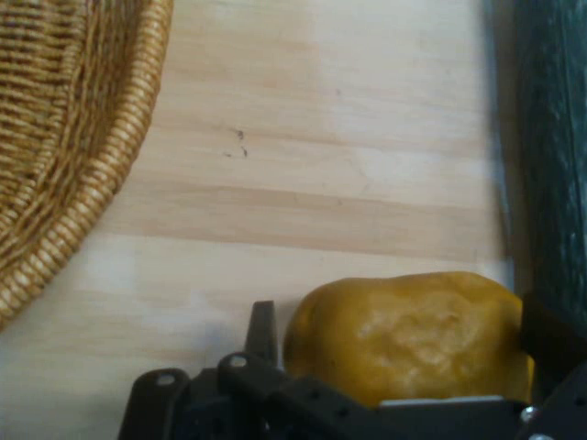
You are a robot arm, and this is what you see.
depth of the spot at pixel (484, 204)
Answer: 25.0 cm
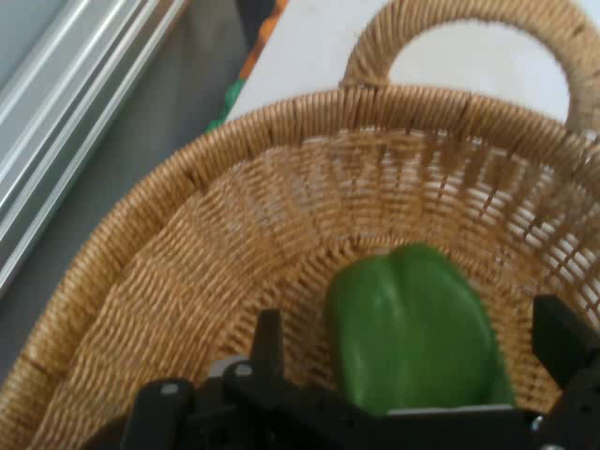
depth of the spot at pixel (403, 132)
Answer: 28.3 cm
